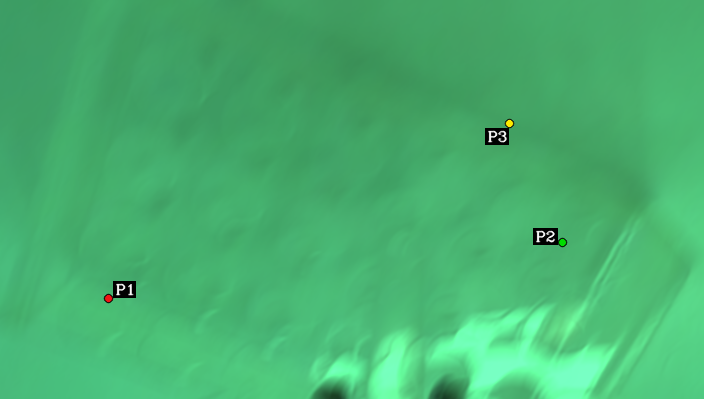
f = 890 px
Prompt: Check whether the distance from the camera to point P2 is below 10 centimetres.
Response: nope

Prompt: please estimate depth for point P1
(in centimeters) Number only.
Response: 23.0

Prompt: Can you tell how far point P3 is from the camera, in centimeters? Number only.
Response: 21.2

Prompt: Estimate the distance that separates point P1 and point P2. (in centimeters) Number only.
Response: 11.6

